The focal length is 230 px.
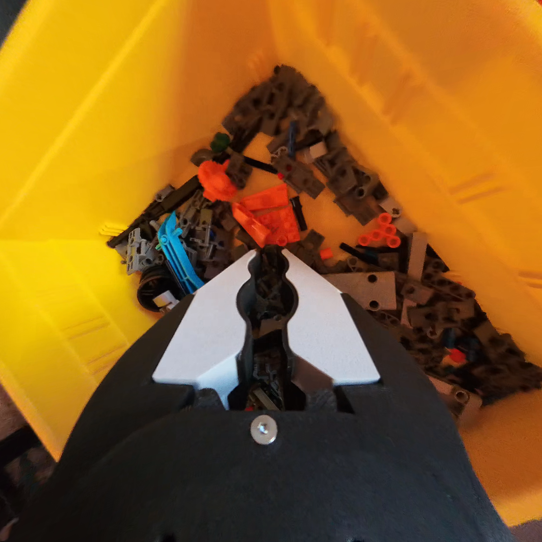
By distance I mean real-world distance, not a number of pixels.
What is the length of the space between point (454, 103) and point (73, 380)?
0.659 feet

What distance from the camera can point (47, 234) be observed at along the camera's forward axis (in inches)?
5.76

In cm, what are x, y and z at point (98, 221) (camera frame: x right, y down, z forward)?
(-12.5, -3.6, 16.4)

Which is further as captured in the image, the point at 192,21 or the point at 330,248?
the point at 330,248

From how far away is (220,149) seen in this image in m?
0.163

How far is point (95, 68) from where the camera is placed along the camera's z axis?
0.317 feet

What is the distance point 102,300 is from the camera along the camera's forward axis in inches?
6.02

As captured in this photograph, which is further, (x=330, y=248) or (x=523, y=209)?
(x=330, y=248)

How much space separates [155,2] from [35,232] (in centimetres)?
13.9

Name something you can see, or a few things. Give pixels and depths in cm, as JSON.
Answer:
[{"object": "orange gear", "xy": [215, 181], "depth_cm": 14.2}, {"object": "yellow bin", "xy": [117, 117], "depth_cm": 11.7}]

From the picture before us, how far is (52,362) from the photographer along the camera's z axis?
11.5cm

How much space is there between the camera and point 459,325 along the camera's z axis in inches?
5.55

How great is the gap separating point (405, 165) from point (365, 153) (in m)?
0.030

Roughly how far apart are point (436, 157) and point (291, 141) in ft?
0.286

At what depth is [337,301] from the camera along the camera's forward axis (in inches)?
3.59

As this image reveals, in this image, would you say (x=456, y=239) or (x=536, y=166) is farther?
(x=456, y=239)

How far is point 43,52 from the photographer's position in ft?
0.276

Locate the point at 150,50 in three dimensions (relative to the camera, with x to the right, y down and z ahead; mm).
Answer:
(-55, -100, 103)
